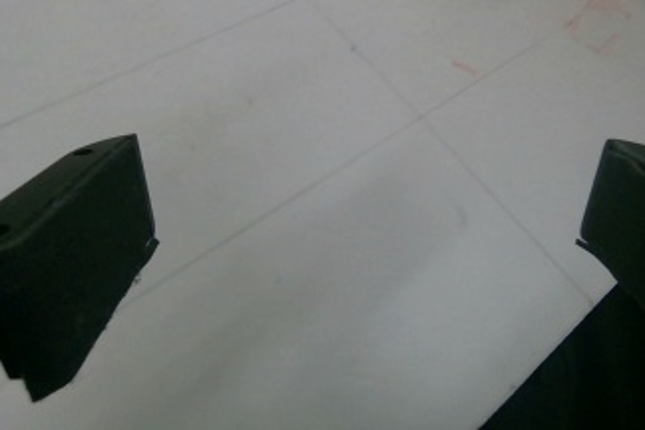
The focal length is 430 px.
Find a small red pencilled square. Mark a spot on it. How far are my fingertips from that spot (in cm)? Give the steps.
Where the fingertips would meet: pixel (359, 172), depth ≈ 10.8 cm
Small red pencilled square: pixel (598, 20), depth ≈ 24.9 cm
Ahead = object depth - fingertip depth = 24.9 - 10.8 = 14.1 cm
Right of the fingertips ≈ 14.5 cm
Down from the fingertips ≈ -9.5 cm
Straight-line distance = √(ahead² + right² + down²) = √(14.1² + 14.5² + (-9.5)²) = 22.3 cm
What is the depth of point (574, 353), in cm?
16.4
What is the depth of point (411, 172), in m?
0.190
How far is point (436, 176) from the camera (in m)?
0.191
